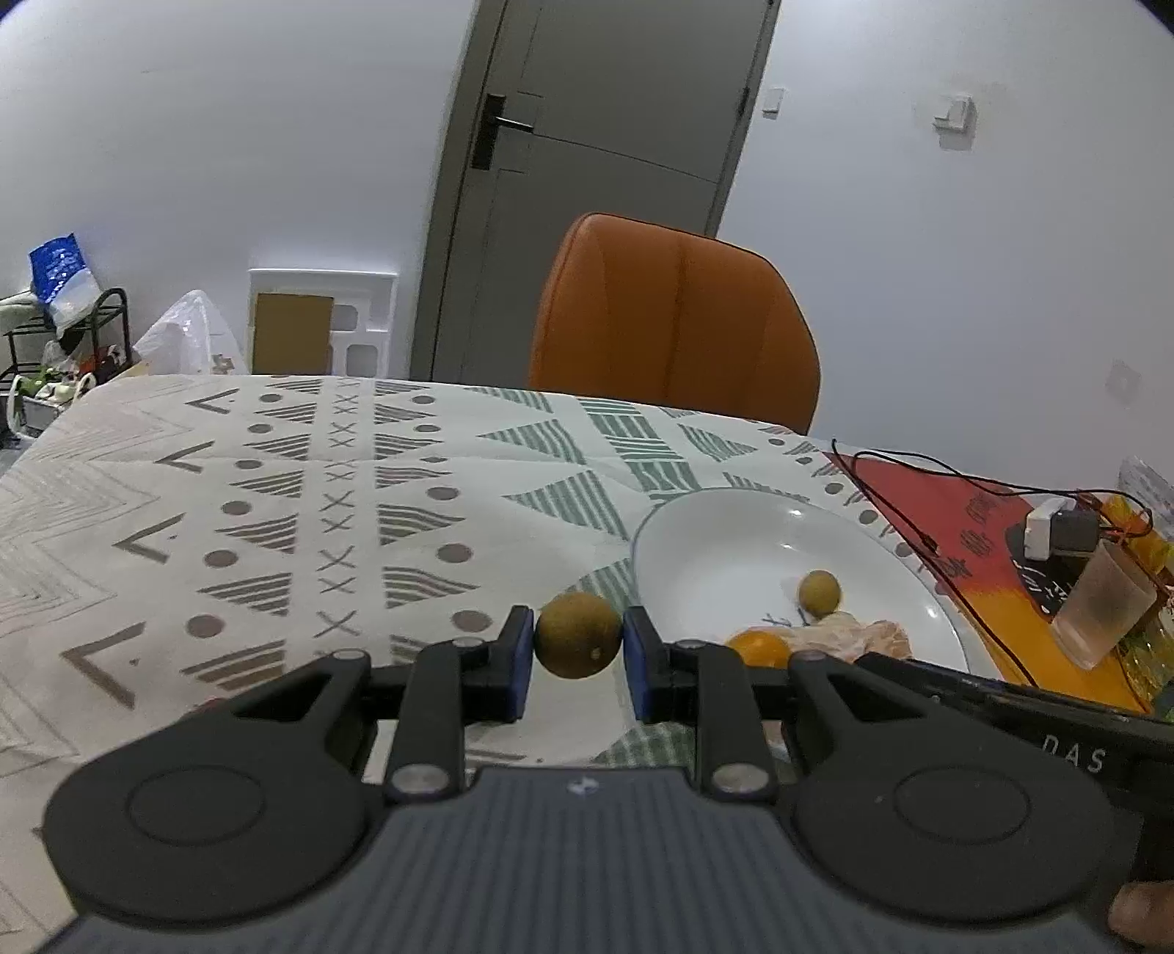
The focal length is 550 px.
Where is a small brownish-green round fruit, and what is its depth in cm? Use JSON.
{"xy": [577, 634], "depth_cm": 13.4}
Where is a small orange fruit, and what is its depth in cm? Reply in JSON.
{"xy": [760, 647], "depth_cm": 22.3}
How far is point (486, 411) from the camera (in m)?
0.43
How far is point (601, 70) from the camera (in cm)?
123.9
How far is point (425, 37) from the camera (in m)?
1.07
